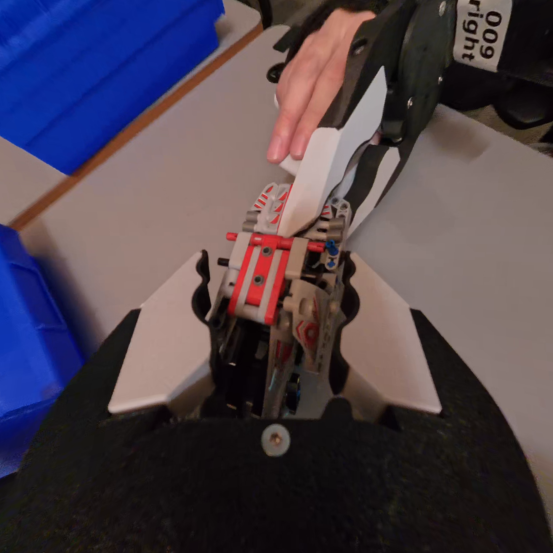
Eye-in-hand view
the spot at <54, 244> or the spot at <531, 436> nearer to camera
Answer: The spot at <531, 436>.
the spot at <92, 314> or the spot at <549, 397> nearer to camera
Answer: The spot at <549, 397>.
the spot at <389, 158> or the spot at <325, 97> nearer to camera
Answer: The spot at <325, 97>.
